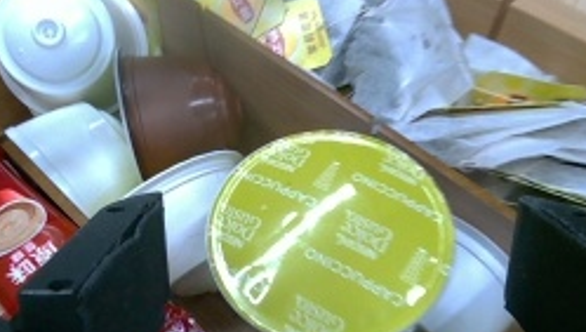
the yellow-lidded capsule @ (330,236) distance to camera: 0.107 m
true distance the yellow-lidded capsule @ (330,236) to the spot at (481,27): 0.106 m
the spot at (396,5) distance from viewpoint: 0.175 m
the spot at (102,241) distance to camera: 0.072 m
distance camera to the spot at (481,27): 0.174 m
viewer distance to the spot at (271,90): 0.159 m
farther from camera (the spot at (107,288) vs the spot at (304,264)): The spot at (304,264)
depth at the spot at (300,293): 0.100 m
